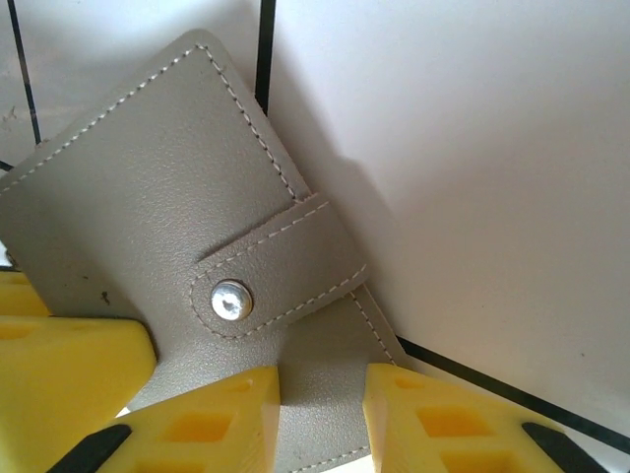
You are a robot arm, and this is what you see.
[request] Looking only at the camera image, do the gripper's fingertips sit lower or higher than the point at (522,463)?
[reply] The gripper's fingertips are higher in the camera image.
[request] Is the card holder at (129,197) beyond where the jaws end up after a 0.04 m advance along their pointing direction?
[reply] No
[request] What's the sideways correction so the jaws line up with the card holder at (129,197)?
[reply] Something like 0.046 m to the left.
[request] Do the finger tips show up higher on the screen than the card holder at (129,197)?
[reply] No.
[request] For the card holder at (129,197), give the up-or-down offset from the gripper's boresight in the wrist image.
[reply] Should be 0.041 m up.
